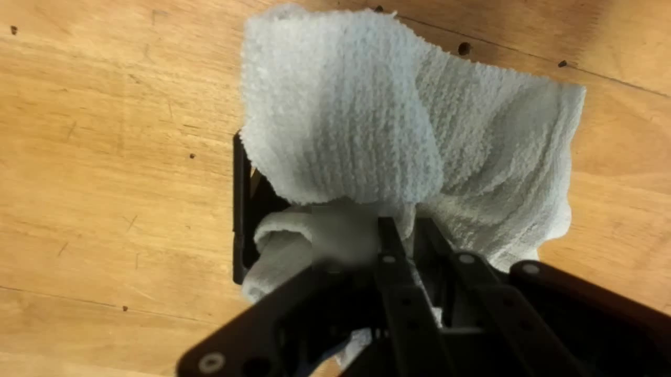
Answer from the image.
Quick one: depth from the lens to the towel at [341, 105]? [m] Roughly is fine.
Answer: approx. 0.15m
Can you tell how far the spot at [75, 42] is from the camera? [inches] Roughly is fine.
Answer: approx. 11in
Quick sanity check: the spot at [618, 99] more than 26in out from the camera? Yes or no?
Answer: no
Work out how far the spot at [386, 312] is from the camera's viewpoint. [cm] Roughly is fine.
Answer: approx. 9cm
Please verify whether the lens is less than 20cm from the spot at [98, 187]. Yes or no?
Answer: no
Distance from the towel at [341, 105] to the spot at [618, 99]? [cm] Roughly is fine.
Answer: approx. 27cm
